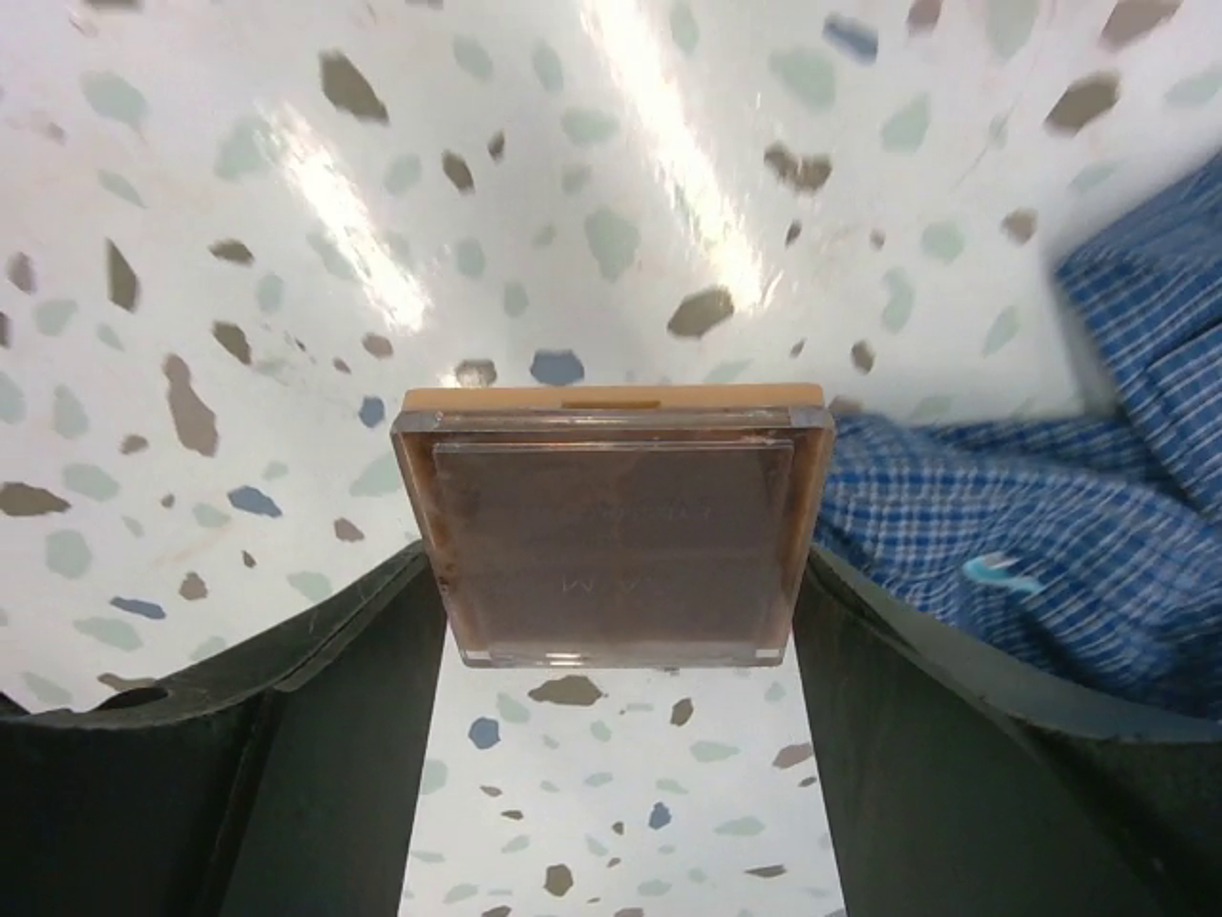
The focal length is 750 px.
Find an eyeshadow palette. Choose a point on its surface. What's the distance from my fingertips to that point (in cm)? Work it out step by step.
Where the fingertips would meet: pixel (619, 560), depth ≈ 14.9 cm
Eyeshadow palette: pixel (608, 526), depth ≈ 12.5 cm
Ahead = object depth − fingertip depth = 12.5 − 14.9 = -2.4 cm
Right of the fingertips ≈ -0.2 cm
Down from the fingertips ≈ -0.9 cm
Straight-line distance = √(ahead² + right² + down²) = √((-2.4)² + (-0.2)² + (-0.9)²) = 2.6 cm
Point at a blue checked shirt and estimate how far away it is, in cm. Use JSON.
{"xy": [1062, 539], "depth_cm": 22.6}
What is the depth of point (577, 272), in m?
0.213
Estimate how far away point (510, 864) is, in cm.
31.9
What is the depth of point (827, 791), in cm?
11.9
